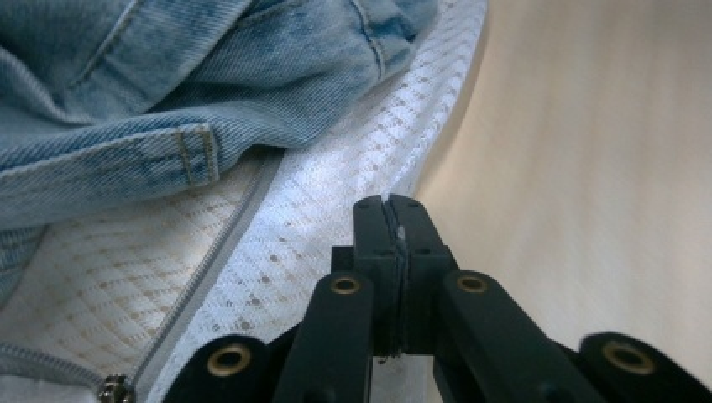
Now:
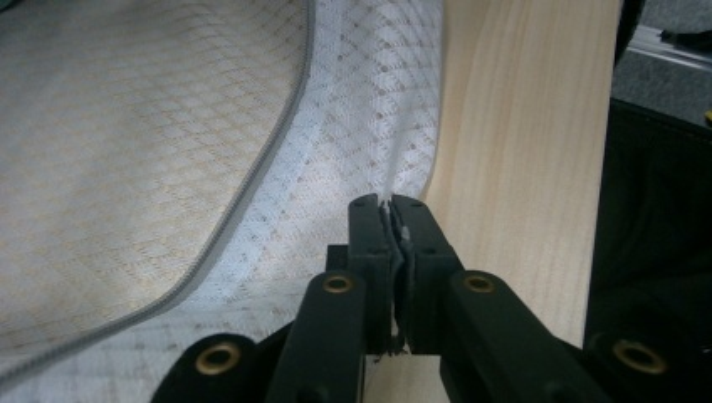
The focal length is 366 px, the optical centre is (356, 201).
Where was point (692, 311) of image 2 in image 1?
out of view
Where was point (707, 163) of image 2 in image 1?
out of view
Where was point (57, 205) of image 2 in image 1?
[182, 276]
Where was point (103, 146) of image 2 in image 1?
[221, 212]
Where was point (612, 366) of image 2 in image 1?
on the gripper
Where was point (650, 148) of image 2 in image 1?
out of view
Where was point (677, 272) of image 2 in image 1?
out of view
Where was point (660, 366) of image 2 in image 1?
on the gripper
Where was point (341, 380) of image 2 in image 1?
on the gripper
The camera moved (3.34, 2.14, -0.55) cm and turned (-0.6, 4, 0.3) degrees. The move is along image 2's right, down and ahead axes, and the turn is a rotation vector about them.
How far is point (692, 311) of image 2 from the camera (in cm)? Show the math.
Same point in image 1: out of view, so can't triangulate
Estimated depth ~ 16.0 cm
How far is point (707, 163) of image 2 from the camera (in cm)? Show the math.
Same point in image 1: out of view, so can't triangulate
Estimated depth ~ 20.1 cm
